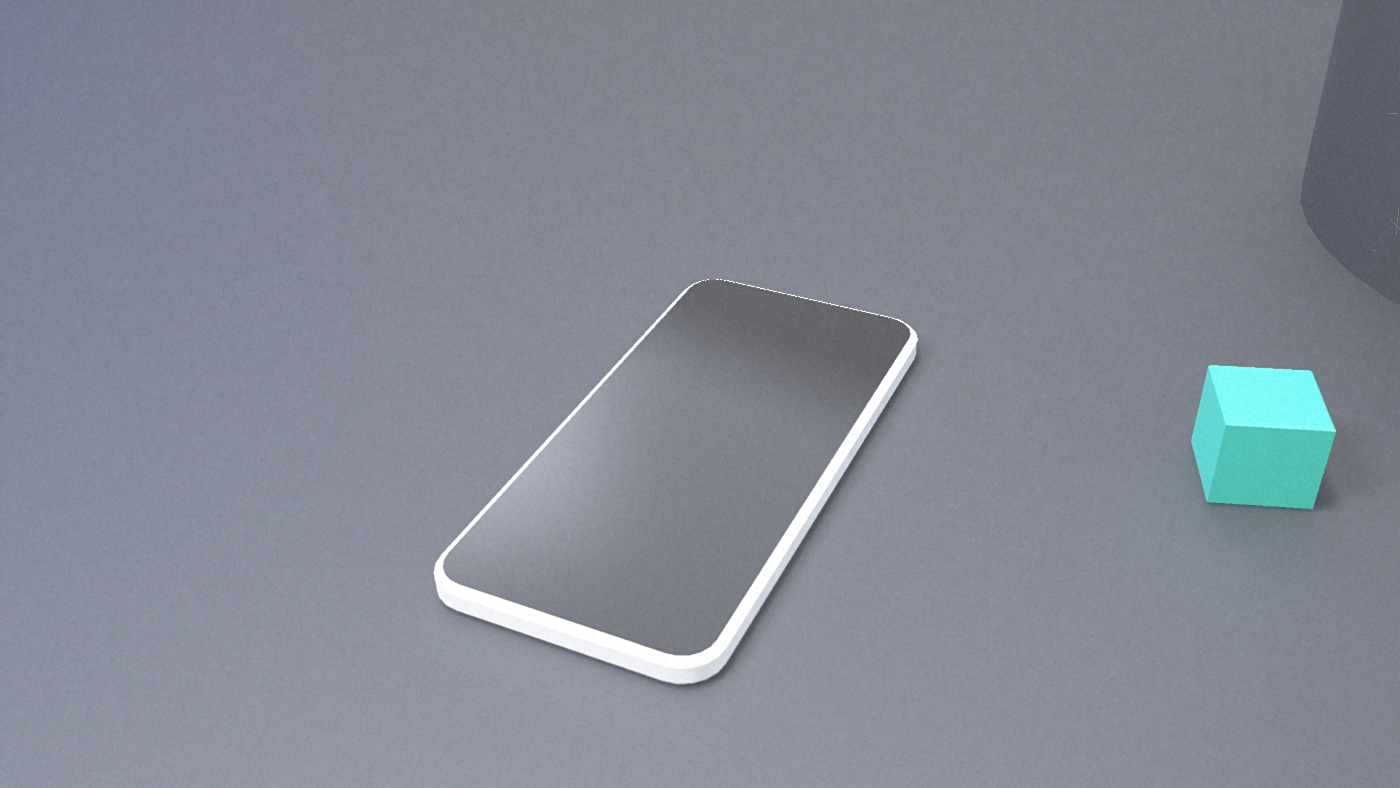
- At what distance from the camera does the phone seen at x=682, y=481 appear?
- Roughly 370mm
- Tell me if the cube seen at x=1262, y=437 would slide into a 90mm opening without touching the sides. (Y/N)
- Y
- Need depth of the cube seen at x=1262, y=437 from the camera.
- Roughly 358mm
- How much is the distance from the phone seen at x=682, y=481 to the cube seen at x=1262, y=437?
- Roughly 147mm
